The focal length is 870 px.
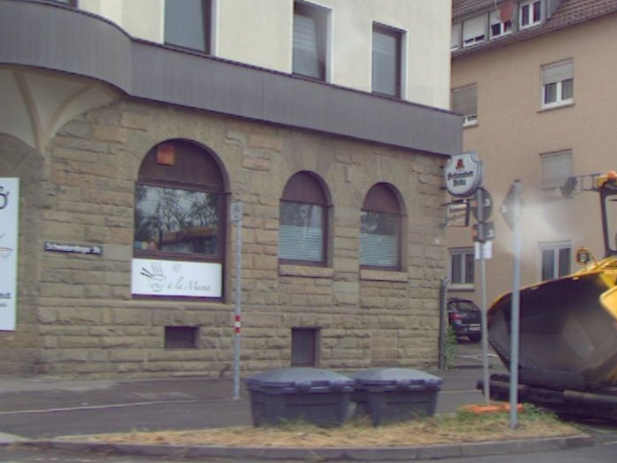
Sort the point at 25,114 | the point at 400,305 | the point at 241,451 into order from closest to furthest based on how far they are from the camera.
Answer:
the point at 241,451 < the point at 25,114 < the point at 400,305

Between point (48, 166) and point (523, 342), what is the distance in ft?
27.8

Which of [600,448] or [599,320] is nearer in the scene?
[600,448]

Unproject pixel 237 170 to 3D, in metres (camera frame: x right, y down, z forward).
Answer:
(-1.47, -1.18, 17.83)

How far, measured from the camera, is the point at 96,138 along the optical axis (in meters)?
15.9

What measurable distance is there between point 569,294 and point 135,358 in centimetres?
776

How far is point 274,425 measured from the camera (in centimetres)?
935

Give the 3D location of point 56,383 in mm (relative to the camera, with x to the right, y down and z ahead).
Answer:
(-4062, 2342, 13725)

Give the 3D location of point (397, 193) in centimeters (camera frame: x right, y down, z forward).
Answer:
(207, -82, 2082)

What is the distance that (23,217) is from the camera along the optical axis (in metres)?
15.0

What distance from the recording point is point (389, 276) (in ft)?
66.9

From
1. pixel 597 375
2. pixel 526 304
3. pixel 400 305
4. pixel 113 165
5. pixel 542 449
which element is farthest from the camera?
pixel 400 305

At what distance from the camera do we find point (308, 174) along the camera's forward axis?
19.1 m

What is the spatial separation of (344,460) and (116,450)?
88.0 inches

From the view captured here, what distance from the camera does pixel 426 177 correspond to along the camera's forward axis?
69.9 ft

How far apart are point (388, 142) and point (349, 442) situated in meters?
12.7

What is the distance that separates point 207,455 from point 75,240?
26.5 feet

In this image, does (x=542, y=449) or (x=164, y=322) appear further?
(x=164, y=322)

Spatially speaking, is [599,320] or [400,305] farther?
[400,305]

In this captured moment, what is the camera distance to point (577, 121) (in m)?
27.8

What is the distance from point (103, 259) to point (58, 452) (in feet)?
25.9

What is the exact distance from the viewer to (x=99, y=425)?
1012 cm

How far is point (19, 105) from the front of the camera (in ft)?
48.7
